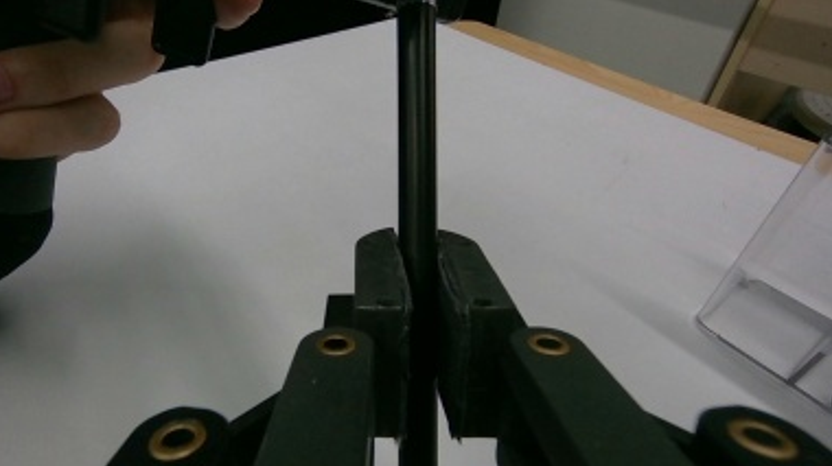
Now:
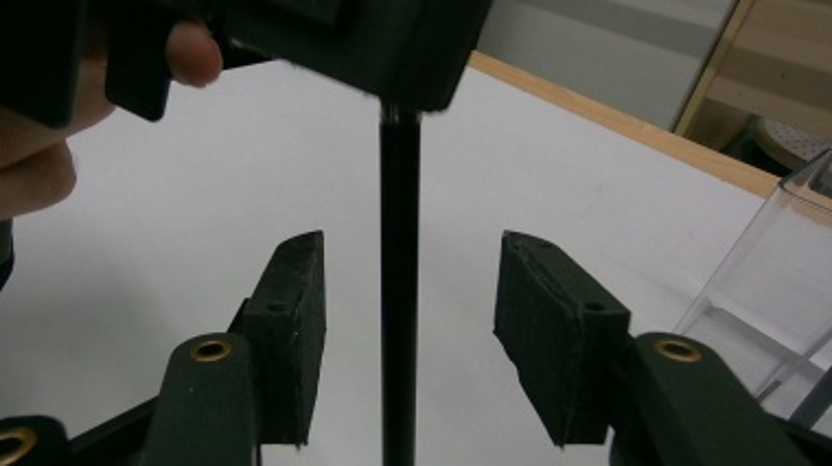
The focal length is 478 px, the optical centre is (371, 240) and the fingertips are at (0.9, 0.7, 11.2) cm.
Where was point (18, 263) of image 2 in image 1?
[58, 221]
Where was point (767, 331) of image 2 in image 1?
[808, 302]
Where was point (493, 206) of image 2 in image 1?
[514, 180]
